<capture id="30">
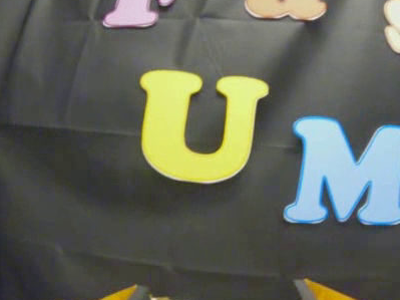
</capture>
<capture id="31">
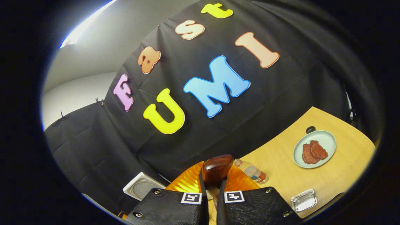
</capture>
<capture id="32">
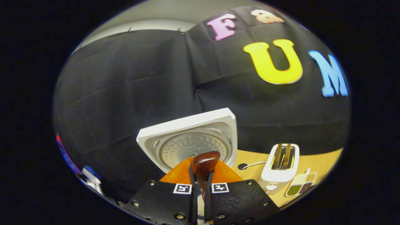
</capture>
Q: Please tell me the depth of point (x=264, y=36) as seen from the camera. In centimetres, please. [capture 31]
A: 49.9 cm.
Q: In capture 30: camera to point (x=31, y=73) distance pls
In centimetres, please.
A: 94.6 cm.
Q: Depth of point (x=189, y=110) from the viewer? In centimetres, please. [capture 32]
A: 78.6 cm.
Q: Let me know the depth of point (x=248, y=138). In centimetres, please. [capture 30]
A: 86.6 cm.
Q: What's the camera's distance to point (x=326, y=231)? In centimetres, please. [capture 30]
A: 79.8 cm.
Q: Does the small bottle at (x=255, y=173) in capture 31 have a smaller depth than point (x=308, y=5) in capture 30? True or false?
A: True.
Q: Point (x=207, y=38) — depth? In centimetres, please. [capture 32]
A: 56.2 cm.
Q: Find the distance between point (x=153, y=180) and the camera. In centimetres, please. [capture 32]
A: 6.7 cm.
